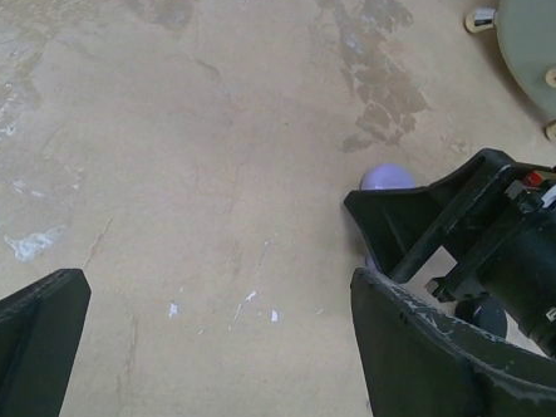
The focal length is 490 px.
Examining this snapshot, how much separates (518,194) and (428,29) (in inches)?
10.30

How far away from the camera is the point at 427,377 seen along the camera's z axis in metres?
0.091

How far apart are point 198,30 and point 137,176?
4.54 inches

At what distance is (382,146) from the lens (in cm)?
40.8

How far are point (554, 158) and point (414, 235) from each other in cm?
32.7

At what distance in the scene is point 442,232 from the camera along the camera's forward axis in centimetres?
28.3

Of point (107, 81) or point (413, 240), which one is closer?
point (107, 81)

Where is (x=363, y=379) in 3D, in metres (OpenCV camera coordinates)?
(0.060, 0.122, 0.356)

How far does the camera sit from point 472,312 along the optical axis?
1.339 ft

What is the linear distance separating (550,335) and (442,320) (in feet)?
0.644

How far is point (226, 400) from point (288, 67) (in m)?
0.237

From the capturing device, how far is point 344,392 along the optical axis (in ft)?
1.133

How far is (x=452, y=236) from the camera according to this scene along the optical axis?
0.948 ft

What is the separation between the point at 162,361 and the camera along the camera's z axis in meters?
0.279

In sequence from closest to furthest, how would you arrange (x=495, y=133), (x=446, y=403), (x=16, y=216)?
1. (x=446, y=403)
2. (x=16, y=216)
3. (x=495, y=133)

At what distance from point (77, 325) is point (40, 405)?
0.028 m

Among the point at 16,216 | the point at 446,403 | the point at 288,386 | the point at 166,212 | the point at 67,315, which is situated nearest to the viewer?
the point at 446,403

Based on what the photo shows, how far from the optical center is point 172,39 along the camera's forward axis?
31.8cm

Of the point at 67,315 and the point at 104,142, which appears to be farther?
the point at 104,142

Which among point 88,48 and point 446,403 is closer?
point 446,403

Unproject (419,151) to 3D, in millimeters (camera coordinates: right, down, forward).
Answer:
(122, -50, 432)

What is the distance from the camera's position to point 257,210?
0.332 meters

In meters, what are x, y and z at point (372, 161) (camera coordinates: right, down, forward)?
(0.075, -0.038, 0.398)
